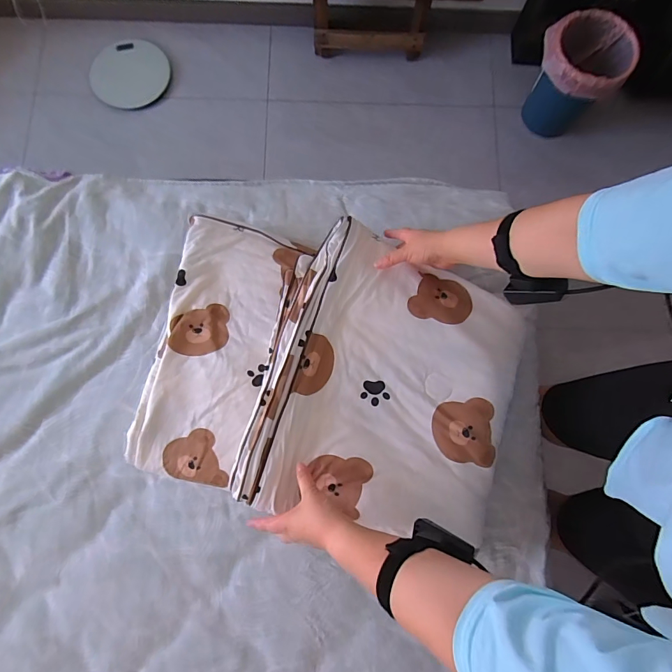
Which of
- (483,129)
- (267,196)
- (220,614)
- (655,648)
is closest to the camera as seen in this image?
(655,648)

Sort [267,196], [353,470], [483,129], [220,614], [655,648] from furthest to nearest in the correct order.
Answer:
[483,129], [267,196], [220,614], [353,470], [655,648]

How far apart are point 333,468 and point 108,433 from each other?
417 mm

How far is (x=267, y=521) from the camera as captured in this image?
55.3cm

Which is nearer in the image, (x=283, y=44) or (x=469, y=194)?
(x=469, y=194)

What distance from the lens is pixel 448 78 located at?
4.912 ft

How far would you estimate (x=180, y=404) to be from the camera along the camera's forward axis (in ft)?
2.202

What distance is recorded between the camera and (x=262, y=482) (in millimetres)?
586

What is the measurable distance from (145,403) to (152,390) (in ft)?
0.111

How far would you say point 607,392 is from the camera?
2.229ft

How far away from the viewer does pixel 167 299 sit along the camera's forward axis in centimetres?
75.4

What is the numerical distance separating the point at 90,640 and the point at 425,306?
2.560 feet

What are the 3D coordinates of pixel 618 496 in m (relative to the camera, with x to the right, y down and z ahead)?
(0.373, 0.212, 0.520)

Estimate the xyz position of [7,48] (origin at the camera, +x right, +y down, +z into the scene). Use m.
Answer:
(-1.136, -0.992, 1.399)

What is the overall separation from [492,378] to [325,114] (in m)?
1.274

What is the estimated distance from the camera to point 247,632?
657 millimetres

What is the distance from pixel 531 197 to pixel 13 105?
190.7cm

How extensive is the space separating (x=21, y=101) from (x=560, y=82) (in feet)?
5.945

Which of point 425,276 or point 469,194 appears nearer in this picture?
point 425,276

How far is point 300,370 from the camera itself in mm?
610

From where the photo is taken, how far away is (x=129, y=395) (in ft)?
2.350

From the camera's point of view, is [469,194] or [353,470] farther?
[469,194]

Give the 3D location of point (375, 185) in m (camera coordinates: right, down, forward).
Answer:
(0.083, -0.315, 0.839)
